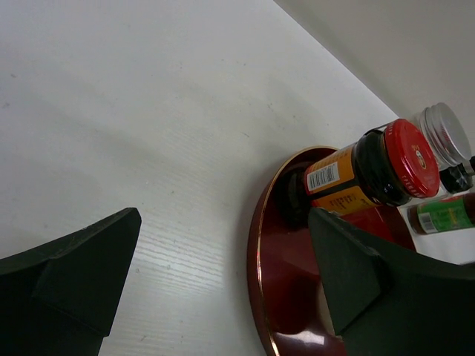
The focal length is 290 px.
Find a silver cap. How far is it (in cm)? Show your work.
Pixel: (445, 133)
Edge pixels: (432, 105), (461, 163)
Span in the image = sqrt((461 - 432)**2 + (163 - 105)**2) = 65 px
Physical span ~ 5.6 cm
Distance from the camera = focal length * physical span / span in the image = 290 * 5.6 / 65 = 25.0 cm
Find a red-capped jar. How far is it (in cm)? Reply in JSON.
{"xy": [378, 167], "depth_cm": 21.9}
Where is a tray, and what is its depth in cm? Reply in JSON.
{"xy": [256, 252], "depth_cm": 25.0}
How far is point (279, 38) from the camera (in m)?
0.426
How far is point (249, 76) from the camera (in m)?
0.356
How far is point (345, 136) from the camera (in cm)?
44.7
